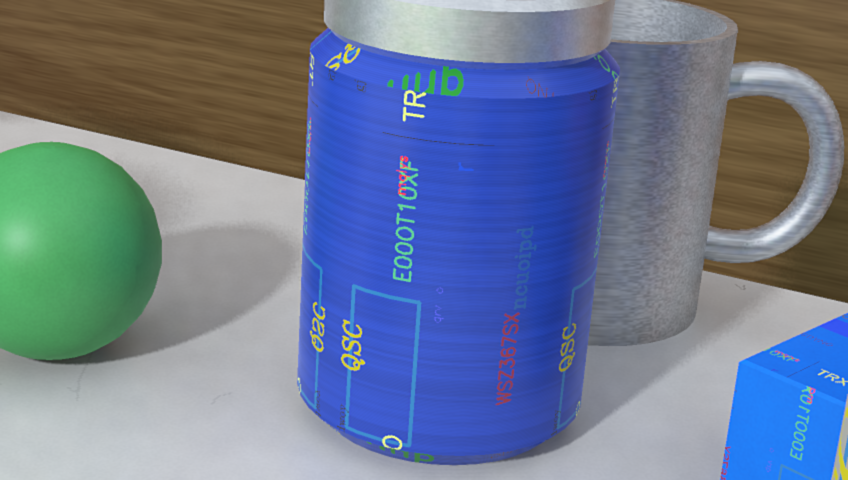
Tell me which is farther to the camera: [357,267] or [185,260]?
[185,260]

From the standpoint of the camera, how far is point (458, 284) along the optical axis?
0.32 metres

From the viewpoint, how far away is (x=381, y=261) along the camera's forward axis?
0.33 meters

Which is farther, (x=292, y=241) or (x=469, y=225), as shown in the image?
(x=292, y=241)

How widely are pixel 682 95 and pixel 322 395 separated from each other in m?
0.13

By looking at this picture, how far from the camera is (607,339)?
415 millimetres

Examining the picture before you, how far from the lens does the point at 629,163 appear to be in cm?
39.6

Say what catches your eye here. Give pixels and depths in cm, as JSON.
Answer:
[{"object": "ball", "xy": [71, 250], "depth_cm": 35.5}]

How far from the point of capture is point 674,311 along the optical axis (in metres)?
0.42

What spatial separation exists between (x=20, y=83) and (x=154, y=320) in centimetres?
64.4

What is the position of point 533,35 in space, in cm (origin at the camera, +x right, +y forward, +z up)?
(2.3, 30.9, 4.3)

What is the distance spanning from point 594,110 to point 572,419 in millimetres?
81

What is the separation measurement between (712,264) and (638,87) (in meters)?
0.45

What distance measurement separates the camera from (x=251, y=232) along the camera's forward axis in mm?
481

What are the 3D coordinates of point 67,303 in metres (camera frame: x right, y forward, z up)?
(-0.088, 0.357, -0.016)

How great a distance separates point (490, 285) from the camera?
0.33 m

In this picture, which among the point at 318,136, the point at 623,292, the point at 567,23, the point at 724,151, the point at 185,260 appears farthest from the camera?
the point at 724,151

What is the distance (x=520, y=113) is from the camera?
31.1 centimetres
